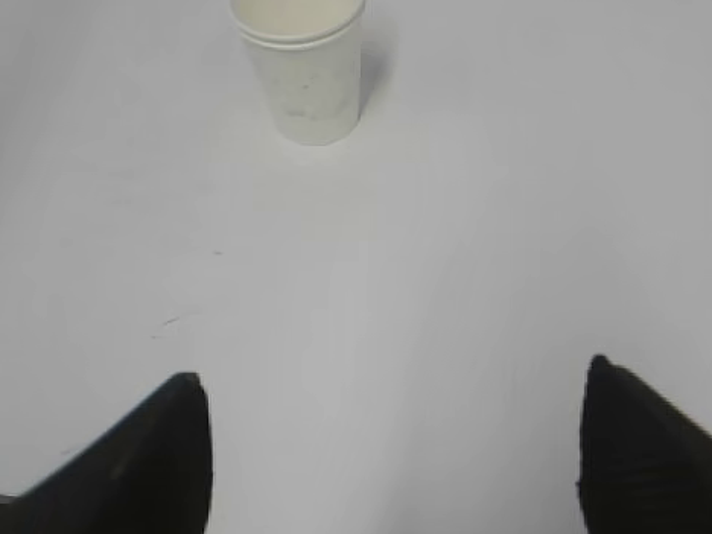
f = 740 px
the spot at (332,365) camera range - 37cm
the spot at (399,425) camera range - 35cm
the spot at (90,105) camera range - 49cm
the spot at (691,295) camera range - 37cm
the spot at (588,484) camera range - 12cm
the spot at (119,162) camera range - 46cm
